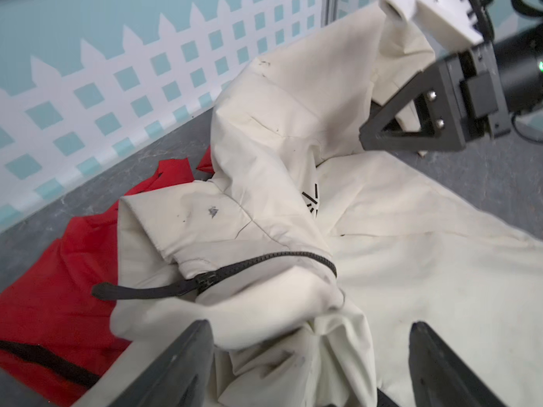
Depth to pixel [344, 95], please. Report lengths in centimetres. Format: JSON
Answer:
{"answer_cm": 36}
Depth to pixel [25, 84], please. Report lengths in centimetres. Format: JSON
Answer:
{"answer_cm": 38}
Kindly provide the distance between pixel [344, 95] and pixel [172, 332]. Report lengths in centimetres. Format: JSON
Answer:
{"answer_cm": 33}
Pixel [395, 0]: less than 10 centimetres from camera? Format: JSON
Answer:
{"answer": false}
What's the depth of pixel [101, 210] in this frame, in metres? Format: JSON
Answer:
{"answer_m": 0.42}
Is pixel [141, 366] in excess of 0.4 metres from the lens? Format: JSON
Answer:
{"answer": false}
